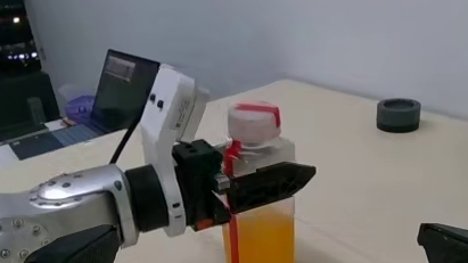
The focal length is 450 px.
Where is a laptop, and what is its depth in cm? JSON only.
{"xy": [128, 79], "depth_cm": 101.2}
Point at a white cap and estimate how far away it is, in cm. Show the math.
Position in the image: (254, 122)
Edges: (228, 123), (280, 123)
Size in the image = 280 − 228 = 52 px
Physical size ≈ 3.7 cm
Distance = focal length × physical size / size in the image = 450 × 3.7 / 52 = 32.0 cm
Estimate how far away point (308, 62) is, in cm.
85.0
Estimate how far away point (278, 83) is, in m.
0.893
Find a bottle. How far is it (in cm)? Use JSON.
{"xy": [259, 235], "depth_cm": 36.1}
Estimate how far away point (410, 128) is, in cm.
64.1
